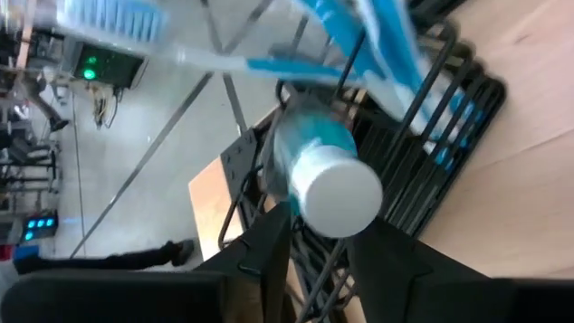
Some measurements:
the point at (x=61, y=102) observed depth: 478cm.
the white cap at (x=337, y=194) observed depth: 7cm.
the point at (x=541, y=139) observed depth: 16cm.
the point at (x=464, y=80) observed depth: 15cm.
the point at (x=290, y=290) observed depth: 26cm.
